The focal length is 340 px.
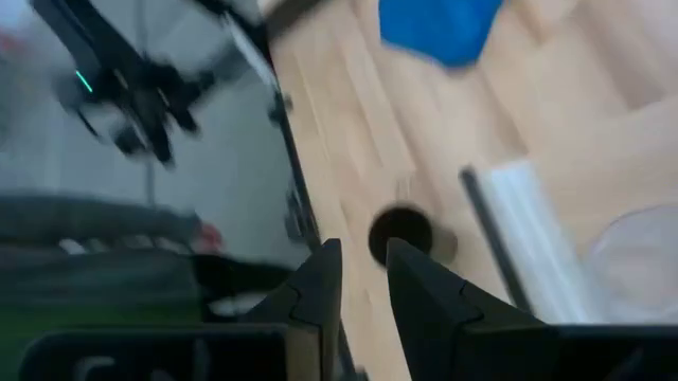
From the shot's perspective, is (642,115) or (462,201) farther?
(462,201)

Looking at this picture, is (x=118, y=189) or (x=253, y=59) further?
(x=118, y=189)

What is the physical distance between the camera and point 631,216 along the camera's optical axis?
25.4cm

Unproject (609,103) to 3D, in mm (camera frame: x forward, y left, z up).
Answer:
(397, -320, 105)

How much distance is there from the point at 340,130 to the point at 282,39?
0.280 m

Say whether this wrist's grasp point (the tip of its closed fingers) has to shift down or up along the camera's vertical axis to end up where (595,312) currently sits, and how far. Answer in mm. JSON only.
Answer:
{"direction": "down", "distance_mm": 71}

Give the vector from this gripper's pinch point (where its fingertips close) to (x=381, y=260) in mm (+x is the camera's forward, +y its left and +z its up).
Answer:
(270, -40, -56)

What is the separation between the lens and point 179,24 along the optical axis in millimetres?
2490

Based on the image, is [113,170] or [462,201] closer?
[462,201]

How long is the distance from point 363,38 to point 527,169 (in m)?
0.420

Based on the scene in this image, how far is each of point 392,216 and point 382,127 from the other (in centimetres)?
21.9

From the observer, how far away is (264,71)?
2.318 ft

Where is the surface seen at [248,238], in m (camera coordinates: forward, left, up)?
(1.861, 0.471, -0.245)

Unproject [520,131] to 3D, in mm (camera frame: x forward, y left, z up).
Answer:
(443, -240, 80)

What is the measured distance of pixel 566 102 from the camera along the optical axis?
1.383 feet

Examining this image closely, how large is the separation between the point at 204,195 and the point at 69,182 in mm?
1974

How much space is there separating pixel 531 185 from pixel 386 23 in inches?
16.23

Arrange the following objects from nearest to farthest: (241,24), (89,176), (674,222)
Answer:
(674,222) < (241,24) < (89,176)

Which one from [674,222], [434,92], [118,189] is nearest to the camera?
[674,222]

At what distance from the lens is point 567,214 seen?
0.276 m

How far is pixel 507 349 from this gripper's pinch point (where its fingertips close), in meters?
0.063

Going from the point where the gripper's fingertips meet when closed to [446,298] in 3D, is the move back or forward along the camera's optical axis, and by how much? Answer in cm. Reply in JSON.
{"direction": "back", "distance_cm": 4.0}

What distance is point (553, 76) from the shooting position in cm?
43.5

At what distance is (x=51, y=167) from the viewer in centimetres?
343.2

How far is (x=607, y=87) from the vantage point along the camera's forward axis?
40.1 centimetres

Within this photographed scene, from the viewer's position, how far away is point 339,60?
0.631m

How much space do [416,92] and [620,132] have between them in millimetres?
305
